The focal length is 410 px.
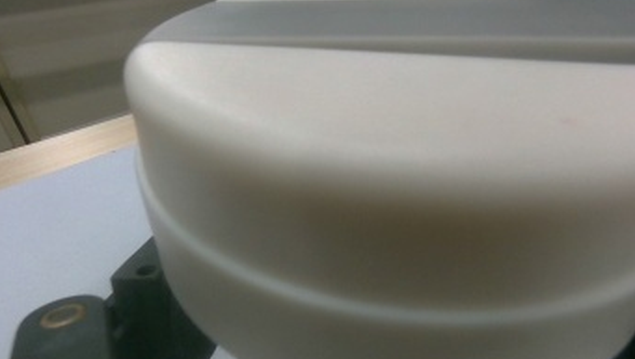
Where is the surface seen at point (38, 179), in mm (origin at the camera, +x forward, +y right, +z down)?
(244, -161, 0)

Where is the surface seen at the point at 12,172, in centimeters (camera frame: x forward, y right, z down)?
(29.7, -21.3, -0.5)

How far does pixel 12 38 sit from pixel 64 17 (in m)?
0.137

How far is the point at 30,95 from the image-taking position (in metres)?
1.190

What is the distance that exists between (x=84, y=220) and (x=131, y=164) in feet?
0.174

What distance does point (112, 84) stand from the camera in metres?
1.332

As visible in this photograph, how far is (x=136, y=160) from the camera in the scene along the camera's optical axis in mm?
256

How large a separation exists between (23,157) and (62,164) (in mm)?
36

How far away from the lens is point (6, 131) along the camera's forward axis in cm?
118.3

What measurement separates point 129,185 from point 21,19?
1.176 m

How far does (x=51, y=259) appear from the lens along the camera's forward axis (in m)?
0.187

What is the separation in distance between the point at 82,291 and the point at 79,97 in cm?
130.4

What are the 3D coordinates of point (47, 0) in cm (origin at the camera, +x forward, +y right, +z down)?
(113.8, -71.3, -47.3)

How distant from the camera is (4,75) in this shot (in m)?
1.136

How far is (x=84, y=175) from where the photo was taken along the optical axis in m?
0.245

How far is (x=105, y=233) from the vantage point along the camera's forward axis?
0.201 meters

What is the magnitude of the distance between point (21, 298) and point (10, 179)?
0.520ft

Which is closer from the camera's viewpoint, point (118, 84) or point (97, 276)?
point (97, 276)

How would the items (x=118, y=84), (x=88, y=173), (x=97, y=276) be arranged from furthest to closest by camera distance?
(x=118, y=84) → (x=88, y=173) → (x=97, y=276)

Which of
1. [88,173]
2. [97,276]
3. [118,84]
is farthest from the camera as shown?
[118,84]

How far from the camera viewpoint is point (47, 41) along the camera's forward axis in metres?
1.172

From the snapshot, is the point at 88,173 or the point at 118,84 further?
the point at 118,84
